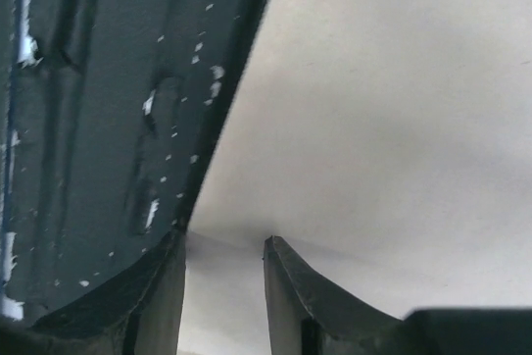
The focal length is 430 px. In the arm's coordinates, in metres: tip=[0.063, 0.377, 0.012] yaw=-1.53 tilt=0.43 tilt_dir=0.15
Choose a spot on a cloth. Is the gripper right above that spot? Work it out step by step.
Cloth: at (459, 99)
Going straight down, the gripper lands at: (222, 244)
Offset right in the image ≈ 0.068 m
Offset up in the image ≈ 0.053 m
Image right, in the arm's axes = (cos(yaw), sin(yaw)) = (cos(-1.53), sin(-1.53)) = (0.041, -0.999)
Image up, in the arm's axes = (-sin(yaw), cos(yaw)) = (0.999, 0.041)
Move = offset right · image right + offset up · image up = 0.068 · (0.041, -0.999) + 0.053 · (0.999, 0.041) = (0.056, -0.066) m
New position = tip + move = (0.063, 0.377) + (0.056, -0.066) = (0.119, 0.311) m
Length of the move = √(0.056² + (-0.066)²) = 0.087 m
Lined up (within 0.02 m)? 0.087 ≥ 0.02, so no
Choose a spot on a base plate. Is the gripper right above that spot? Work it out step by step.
Base plate: at (95, 99)
Going straight down, the gripper lands at: (222, 244)
Offset right in the image ≈ -0.037 m
Offset up in the image ≈ 0.052 m
Image right, in the arm's axes = (cos(yaw), sin(yaw)) = (cos(-1.53), sin(-1.53)) = (0.041, -0.999)
Image up, in the arm's axes = (-sin(yaw), cos(yaw)) = (0.999, 0.041)
Move = offset right · image right + offset up · image up = -0.037 · (0.041, -0.999) + 0.052 · (0.999, 0.041) = (0.050, 0.039) m
New position = tip + move = (0.063, 0.377) + (0.050, 0.039) = (0.113, 0.416) m
Length of the move = √(0.050² + 0.039²) = 0.063 m
Lined up (within 0.02 m)? 0.063 ≥ 0.02, so no
